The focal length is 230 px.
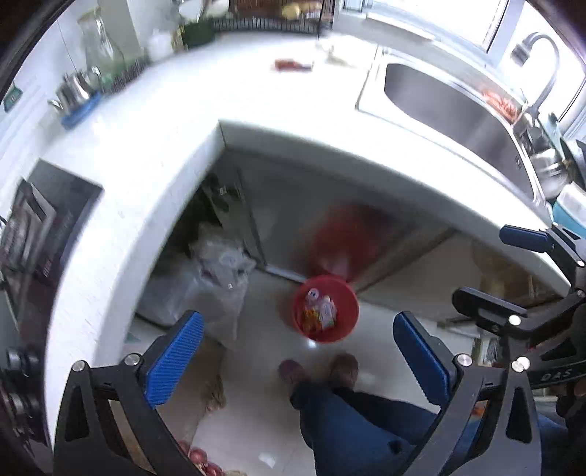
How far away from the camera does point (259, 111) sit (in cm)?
23.3

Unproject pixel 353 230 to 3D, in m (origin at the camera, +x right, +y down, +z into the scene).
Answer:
(0.103, -0.030, 0.392)

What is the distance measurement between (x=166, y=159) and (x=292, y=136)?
141 millimetres

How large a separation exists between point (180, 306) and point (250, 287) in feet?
1.43

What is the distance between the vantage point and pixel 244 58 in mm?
302

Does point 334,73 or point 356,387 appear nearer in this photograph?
point 334,73

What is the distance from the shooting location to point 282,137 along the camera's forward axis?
0.22 metres

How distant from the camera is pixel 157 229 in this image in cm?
19.8

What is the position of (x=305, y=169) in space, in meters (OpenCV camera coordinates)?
(0.012, -0.097, 0.268)

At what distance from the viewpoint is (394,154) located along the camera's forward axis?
0.21 meters

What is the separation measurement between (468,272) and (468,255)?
0.268 feet

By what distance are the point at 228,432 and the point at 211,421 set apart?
83 millimetres

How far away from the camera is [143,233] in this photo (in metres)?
0.18

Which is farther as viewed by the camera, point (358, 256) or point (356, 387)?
point (356, 387)

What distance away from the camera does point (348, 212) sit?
346 millimetres

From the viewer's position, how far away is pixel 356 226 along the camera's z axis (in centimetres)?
37.6

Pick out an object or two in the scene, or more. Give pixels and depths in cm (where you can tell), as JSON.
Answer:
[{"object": "red bin", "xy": [326, 309], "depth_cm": 81.0}, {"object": "small red wrapper", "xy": [293, 65], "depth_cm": 27.2}, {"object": "tap", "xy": [556, 63]}, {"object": "steel sink", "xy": [458, 110], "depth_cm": 40.5}, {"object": "grey plastic bag", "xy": [220, 286], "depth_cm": 72.5}, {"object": "white counter", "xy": [165, 147], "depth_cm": 20.9}]
